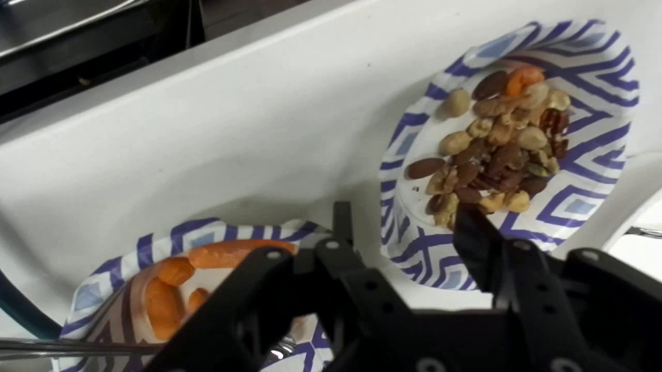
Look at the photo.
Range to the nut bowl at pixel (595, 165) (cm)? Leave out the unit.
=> 19.4
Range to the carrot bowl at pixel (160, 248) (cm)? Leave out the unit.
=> 15.0
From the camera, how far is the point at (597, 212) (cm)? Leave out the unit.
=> 23.3
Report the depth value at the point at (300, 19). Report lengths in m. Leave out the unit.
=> 0.164
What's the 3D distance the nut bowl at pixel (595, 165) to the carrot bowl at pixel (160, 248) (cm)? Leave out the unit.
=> 21.0
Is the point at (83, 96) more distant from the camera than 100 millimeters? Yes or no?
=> Yes.
